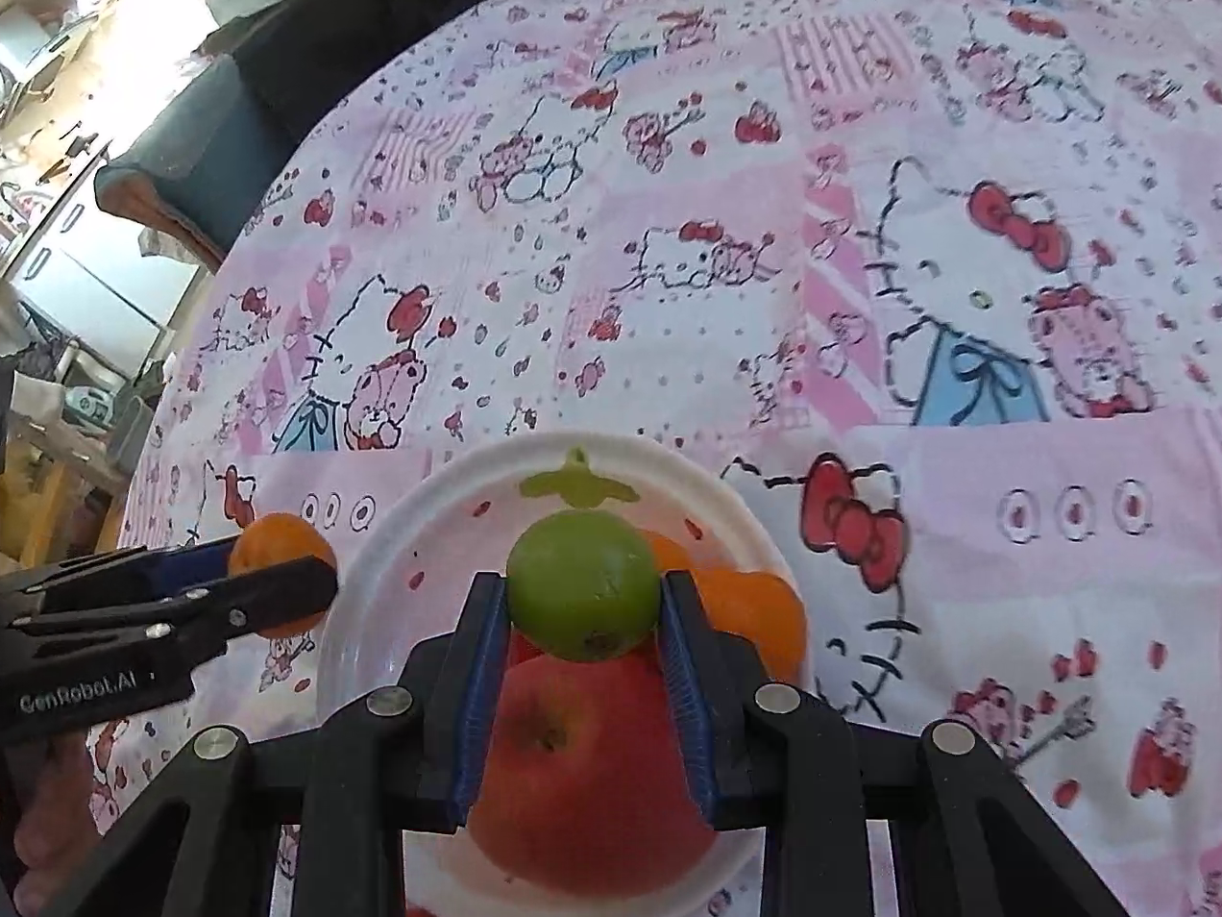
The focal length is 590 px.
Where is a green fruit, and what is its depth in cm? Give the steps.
Location: (582, 579)
Edge pixels: (507, 585), (659, 585)
Apparent size = 659 - 507 = 152 px
Real size ≈ 3.1 cm
Depth = focal length × real size / apparent size = 590 × 3.1 / 152 = 12.0 cm
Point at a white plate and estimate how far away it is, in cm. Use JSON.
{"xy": [405, 582], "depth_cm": 25.1}
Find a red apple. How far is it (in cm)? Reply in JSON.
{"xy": [582, 808], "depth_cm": 12.6}
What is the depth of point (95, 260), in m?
1.726
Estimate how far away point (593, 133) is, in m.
0.352
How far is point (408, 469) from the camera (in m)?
0.271
